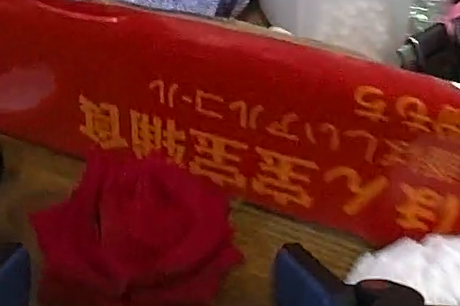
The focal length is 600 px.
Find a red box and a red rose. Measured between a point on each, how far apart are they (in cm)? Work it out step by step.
Red box: at (319, 134), depth ≈ 16.6 cm
Red rose: at (141, 250), depth ≈ 15.2 cm
Offset in the image plane ≈ 5.8 cm
Depth offset = 16.6 − 15.2 = 1.4 cm
Straight-line distance = √(offset in the image plane² + depth offset²) = √(5.8² + 1.4²) = 6.0 cm
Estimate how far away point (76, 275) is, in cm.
15.3
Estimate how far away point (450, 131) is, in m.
0.14
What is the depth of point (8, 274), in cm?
11.1
